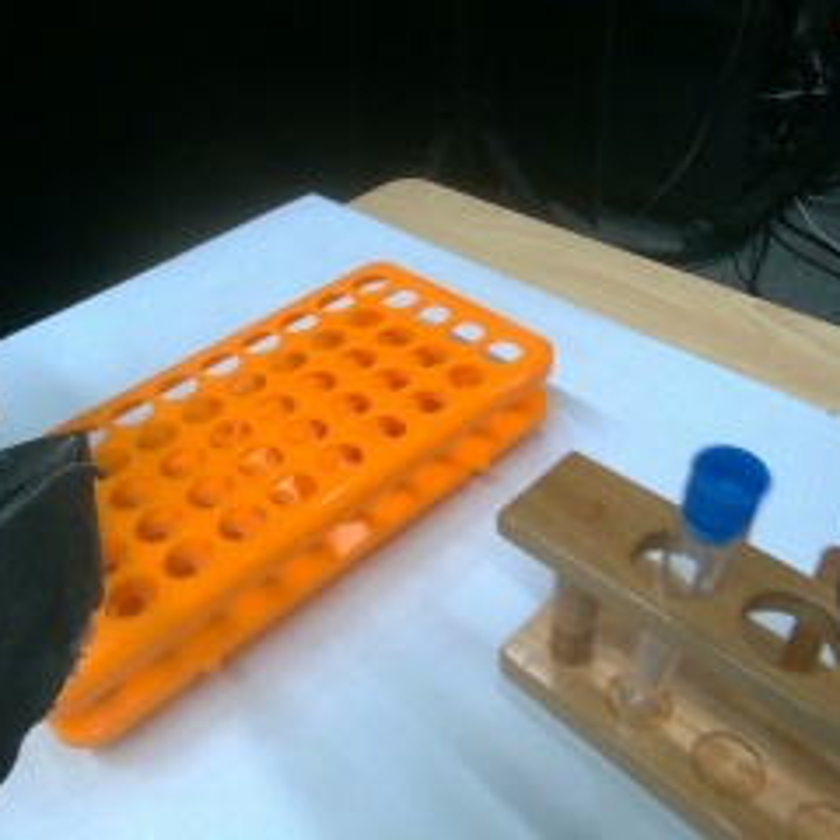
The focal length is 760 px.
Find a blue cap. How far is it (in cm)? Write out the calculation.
Position in the image: (729, 477)
Endpoints: (699, 537), (743, 450)
Size in the image = sqrt((743 - 699)^2 + (537 - 450)^2) = 97 px
Actual size: about 2.1 cm
Distance = focal length * actual size / size in the image = 760 * 2.1 / 97 = 16.5 cm
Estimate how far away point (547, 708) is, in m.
0.254
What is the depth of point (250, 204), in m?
1.377
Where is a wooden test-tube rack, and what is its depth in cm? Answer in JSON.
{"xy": [729, 754], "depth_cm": 22.4}
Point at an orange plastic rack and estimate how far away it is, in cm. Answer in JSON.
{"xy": [281, 449], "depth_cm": 29.9}
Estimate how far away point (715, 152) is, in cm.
144.3
